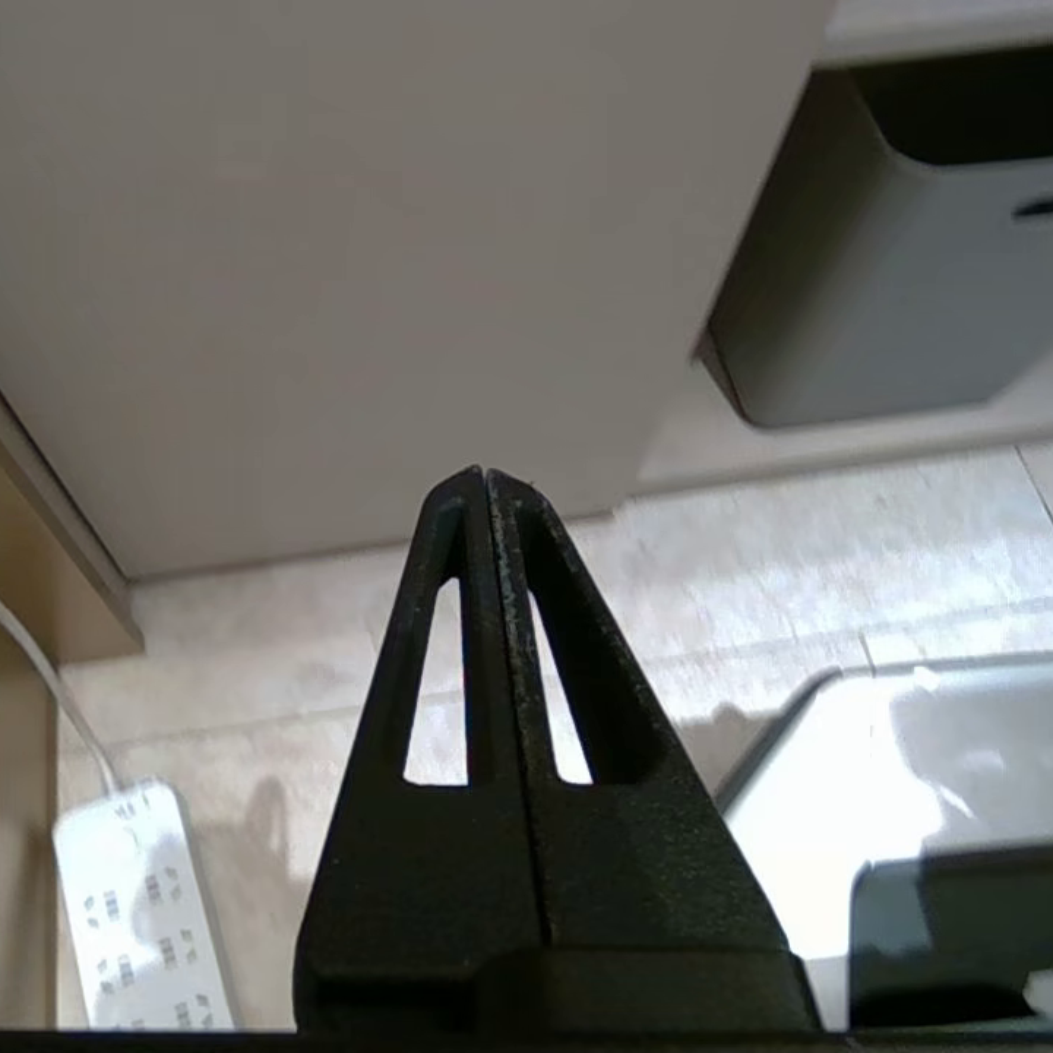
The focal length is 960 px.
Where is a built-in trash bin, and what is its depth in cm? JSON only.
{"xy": [990, 180], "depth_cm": 54.2}
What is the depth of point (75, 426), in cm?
56.9
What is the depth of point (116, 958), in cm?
67.3
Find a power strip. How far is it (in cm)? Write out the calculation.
Location: (145, 945)
Endpoints: (70, 931), (203, 902)
Apparent span = √((203 − 70)² + (931 − 902)²) = 136 px
Physical span ≈ 9.5 cm
Depth = focal length × physical span / apparent span = 960 × 9.5 / 136 = 67.1 cm
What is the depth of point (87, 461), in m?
0.605
